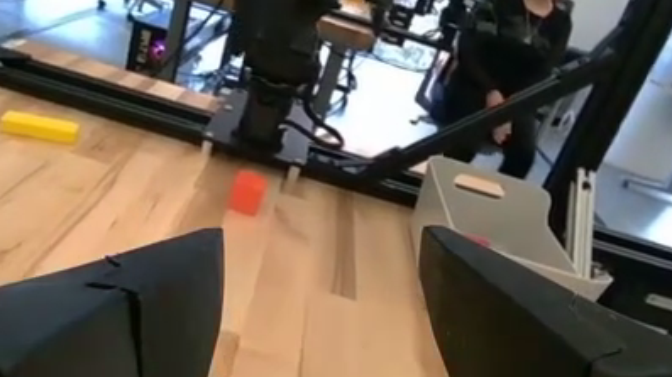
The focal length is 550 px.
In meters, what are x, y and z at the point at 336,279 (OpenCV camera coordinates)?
(-0.002, 0.082, 0.503)

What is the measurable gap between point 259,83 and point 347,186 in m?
0.167

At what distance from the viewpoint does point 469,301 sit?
3.44 inches

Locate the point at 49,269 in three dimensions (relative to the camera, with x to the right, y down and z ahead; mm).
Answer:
(-212, 61, 388)

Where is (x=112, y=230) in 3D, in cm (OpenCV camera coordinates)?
(-19.2, 3.7, 45.4)

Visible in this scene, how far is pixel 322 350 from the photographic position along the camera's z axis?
41.7 cm

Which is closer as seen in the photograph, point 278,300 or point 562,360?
point 562,360

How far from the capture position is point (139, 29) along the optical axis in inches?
96.29

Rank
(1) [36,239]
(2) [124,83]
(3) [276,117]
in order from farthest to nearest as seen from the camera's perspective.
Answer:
(2) [124,83] > (3) [276,117] > (1) [36,239]

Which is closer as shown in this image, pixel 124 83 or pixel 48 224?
pixel 48 224

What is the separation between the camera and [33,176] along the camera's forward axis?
0.483 m

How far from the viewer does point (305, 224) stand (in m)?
0.576

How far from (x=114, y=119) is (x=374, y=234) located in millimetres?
342

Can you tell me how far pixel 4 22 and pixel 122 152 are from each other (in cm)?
330.2

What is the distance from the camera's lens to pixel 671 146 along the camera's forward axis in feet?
12.890

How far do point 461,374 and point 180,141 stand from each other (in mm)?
606

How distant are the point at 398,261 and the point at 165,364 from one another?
51.2 centimetres

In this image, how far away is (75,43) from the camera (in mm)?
3125

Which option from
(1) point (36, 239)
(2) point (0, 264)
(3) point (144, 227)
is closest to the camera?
(2) point (0, 264)

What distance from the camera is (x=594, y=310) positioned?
0.075 meters

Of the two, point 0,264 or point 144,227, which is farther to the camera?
point 144,227

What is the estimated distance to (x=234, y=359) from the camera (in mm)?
379
